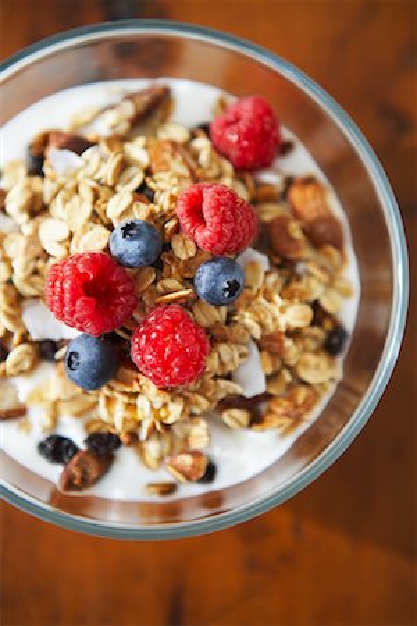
1. How big is the nut piece in granola at (84,470) along its longest side?
Roughly 0.015 m.
2. Let me know the length of the coconut flake at (250,374).
Roughly 0.014 m.
3. Depth of the blueberry at (91,362) from the viewer?
Roughly 0.323 m.
4. What's the range from the camera to the nut piece in granola at (84,470)?
Roughly 0.345 m.
5. the coconut flake at (250,374) broader than 0.02 m
(Y/N)
N.
6. Distance, the coconut flake at (250,374) to the red raspberry at (91,292)?
Roughly 0.051 m.
7. Planning a pinch grasp on the nut piece in granola at (84,470): how wide is it?
Roughly 0.009 m.
